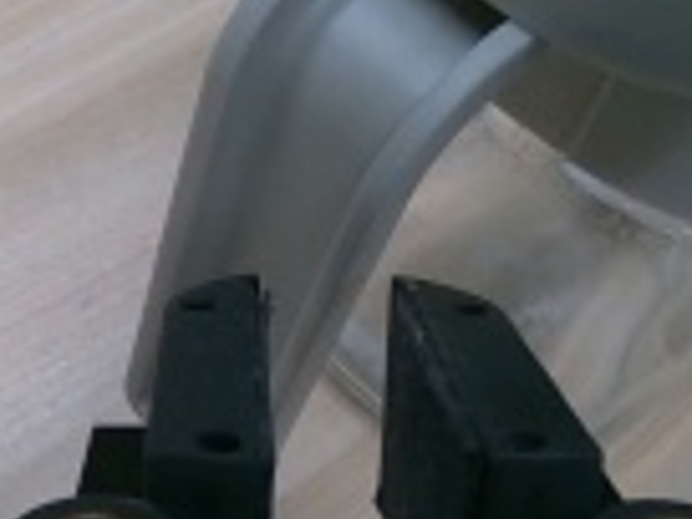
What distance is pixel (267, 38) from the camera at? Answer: Looks like 100 mm.
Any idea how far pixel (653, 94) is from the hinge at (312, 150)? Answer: Straight line: 31 mm.
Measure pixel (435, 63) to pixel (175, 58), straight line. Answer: Roughly 125 mm.
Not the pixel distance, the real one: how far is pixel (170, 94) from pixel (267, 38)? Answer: Approximately 114 mm.
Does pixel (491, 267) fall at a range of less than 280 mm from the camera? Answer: Yes
